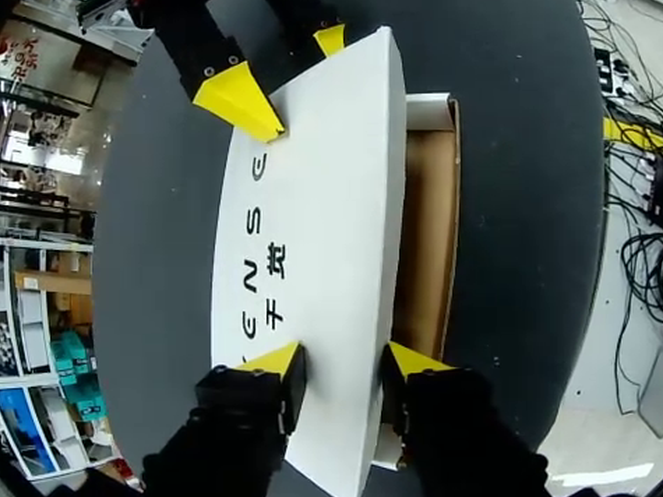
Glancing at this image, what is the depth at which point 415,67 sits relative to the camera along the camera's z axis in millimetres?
165

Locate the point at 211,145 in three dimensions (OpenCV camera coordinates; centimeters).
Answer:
(-11.6, -9.7, 25.4)

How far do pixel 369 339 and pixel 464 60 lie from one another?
0.18 meters

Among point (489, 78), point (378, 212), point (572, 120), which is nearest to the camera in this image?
point (378, 212)

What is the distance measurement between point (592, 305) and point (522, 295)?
0.154 feet

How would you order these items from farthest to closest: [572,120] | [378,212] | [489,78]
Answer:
1. [489,78]
2. [572,120]
3. [378,212]

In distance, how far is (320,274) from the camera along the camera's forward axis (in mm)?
107

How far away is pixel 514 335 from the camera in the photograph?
0.445ft

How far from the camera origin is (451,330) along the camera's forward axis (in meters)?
0.15

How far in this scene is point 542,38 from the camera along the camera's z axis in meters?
0.12

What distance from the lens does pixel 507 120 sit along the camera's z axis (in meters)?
0.14

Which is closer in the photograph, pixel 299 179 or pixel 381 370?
pixel 381 370

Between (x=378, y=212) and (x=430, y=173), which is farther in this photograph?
(x=430, y=173)

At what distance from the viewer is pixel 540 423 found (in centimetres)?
12.1

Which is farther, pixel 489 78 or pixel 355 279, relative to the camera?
pixel 489 78

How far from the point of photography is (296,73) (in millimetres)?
209

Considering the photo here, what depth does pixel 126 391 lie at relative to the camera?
36.3cm

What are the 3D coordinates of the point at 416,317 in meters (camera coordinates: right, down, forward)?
(0.047, 0.039, 0.158)

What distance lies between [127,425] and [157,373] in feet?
0.84

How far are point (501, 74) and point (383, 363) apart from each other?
0.18 m

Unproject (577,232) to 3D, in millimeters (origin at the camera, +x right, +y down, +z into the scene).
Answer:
(134, -7, 120)

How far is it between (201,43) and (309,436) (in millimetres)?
167

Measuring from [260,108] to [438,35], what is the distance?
147 millimetres
